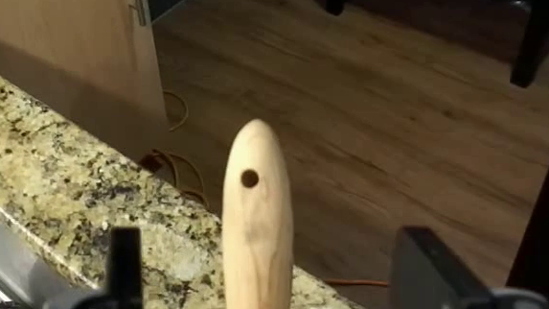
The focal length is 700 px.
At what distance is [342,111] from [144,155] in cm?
48.7

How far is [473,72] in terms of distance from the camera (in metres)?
1.80

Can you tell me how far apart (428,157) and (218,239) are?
1245 mm

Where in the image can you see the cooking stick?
(256, 268)

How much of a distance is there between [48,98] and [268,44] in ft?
2.69

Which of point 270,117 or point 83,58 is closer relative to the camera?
point 83,58

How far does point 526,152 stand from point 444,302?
1.55 m

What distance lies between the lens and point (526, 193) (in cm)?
153.8

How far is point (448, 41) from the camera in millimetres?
1887

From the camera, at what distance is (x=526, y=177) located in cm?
156.7

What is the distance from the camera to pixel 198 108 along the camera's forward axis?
68.94 inches

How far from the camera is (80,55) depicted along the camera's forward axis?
4.066 feet

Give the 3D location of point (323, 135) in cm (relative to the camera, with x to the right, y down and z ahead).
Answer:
(10.6, -4.1, 166.8)

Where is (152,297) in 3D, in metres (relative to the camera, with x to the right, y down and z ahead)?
(-0.069, 0.082, 0.391)

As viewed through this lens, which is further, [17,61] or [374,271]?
[374,271]

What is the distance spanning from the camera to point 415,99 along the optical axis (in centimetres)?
174.5

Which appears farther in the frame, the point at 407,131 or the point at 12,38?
the point at 407,131

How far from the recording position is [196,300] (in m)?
0.39
